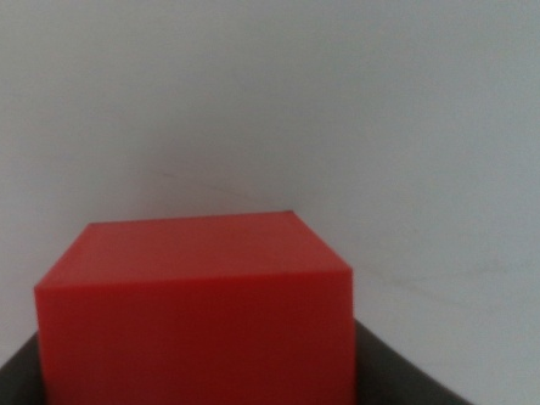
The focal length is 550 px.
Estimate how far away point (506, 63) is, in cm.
15.4
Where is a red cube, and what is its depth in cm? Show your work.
Pixel: (195, 305)
Edges: (39, 324), (353, 324)
Span in pixels = 353 - 39 = 314 px
True span ≈ 5.4 cm
Distance from the camera = focal length × true span / span in pixels = 550 × 5.4 / 314 = 9.5 cm
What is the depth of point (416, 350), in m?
0.16
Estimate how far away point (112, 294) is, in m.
0.09
